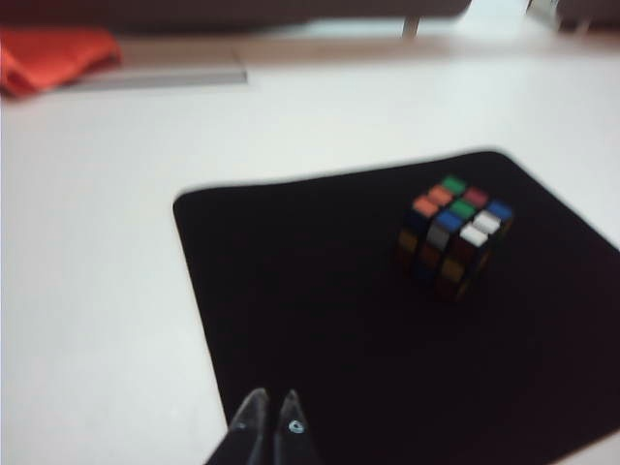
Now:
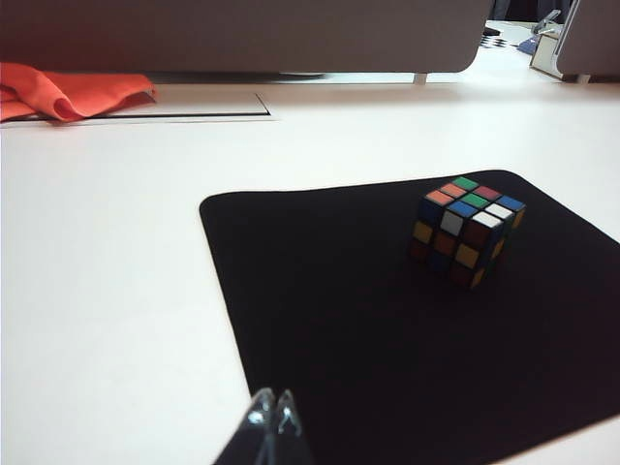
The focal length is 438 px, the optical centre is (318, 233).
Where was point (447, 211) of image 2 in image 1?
[432, 226]
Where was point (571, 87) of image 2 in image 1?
[569, 37]
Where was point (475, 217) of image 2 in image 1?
[461, 233]
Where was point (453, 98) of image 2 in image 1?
[446, 53]
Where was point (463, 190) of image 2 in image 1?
[451, 196]
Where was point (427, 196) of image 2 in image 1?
[413, 206]
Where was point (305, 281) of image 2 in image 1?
[286, 297]
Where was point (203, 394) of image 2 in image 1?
[182, 438]
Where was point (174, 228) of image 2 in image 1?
[146, 233]
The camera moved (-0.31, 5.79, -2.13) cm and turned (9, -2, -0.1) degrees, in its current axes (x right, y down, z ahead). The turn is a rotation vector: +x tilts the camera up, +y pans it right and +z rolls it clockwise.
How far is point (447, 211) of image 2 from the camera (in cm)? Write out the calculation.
In image 1: (432, 226)
Lens distortion: small
Corrected for the turn = (432, 226) rotated by (-9, 2, 0.1) degrees = (450, 296)
Disparity in y = 296 - 211 = 85 px
Pixels from centre = 296 - 233 = 63 px
Depth = (focal length × move down - pixels from centre × move ahead) / disparity = (438 × 5.79 - 63 × (-2.13)) / 85 = (2536.02 - (-134.19)) / 85 = 2670.21 / 85 = 31.4 cm
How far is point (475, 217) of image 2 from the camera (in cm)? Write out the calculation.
In image 1: (461, 233)
Lens distortion: small
Corrected for the turn = (461, 233) rotated by (-9, 2, 0.1) degrees = (480, 303)
Disparity in y = 303 - 217 = 86 px
Pixels from centre = 303 - 233 = 70 px
Depth = (focal length × move down - pixels from centre × move ahead) / disparity = (438 × 5.79 - 70 × (-2.13)) / 86 = (2536.02 - (-149.1)) / 86 = 2685.12 / 86 = 31.2 cm
